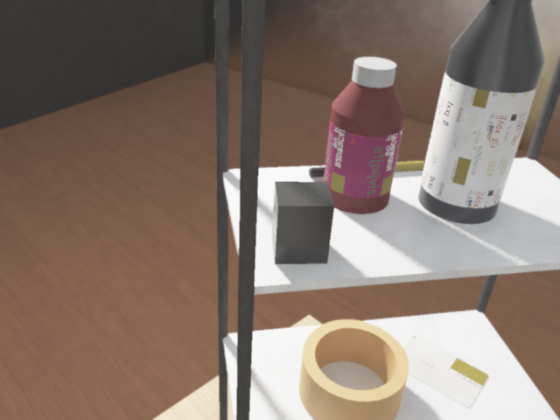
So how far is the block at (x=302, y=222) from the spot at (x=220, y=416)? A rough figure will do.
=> 16 inches
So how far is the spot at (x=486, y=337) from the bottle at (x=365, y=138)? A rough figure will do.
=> 13 inches
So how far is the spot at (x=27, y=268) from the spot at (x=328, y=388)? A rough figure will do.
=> 73 inches
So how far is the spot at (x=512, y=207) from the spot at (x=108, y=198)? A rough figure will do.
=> 89 inches
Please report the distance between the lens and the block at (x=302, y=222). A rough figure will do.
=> 14 inches
